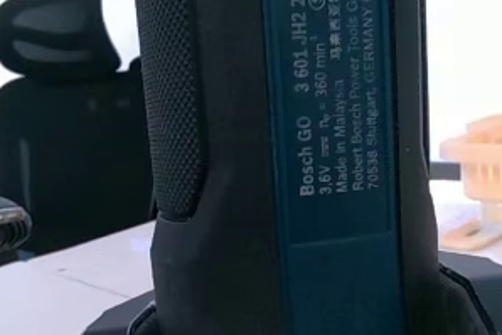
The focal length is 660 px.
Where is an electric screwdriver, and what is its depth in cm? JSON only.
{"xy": [280, 10], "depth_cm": 6.5}
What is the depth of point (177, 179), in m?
0.07
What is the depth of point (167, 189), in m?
0.08
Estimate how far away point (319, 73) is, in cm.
6.6
